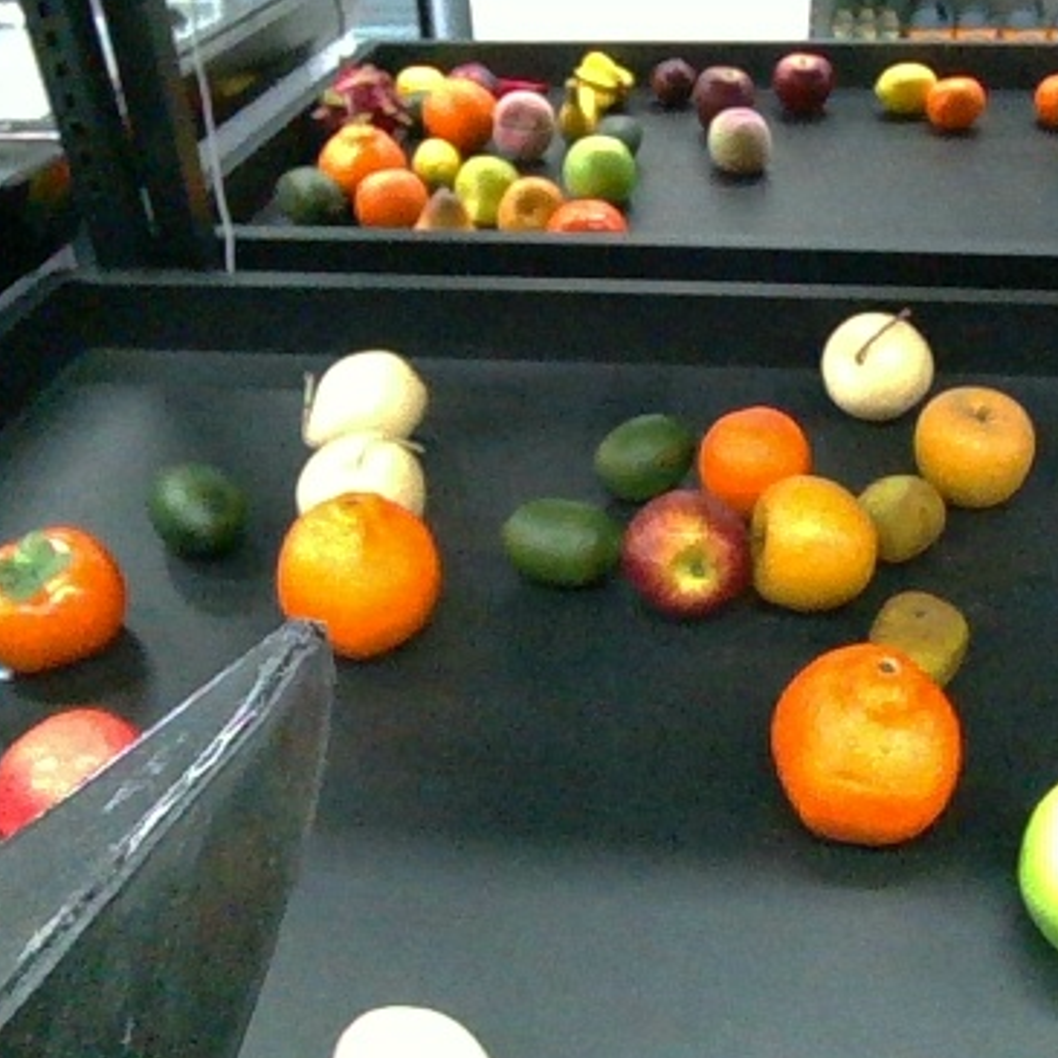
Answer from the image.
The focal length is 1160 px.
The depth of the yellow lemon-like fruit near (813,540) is 0.721m.
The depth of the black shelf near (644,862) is 0.586m.
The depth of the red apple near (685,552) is 0.716m.
